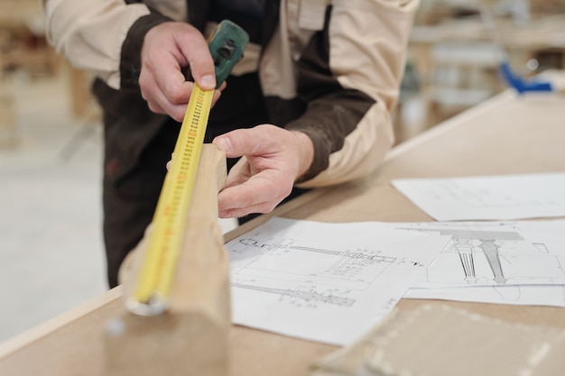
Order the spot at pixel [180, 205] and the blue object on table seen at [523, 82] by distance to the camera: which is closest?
the spot at pixel [180, 205]

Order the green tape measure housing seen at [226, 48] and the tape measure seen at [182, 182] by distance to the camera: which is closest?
the tape measure

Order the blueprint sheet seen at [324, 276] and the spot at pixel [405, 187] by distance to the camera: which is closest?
the blueprint sheet seen at [324, 276]

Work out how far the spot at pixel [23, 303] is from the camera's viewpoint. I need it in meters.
2.418 m

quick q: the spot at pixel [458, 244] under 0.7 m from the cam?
no

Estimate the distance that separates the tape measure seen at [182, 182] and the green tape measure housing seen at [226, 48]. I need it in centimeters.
35.6 cm

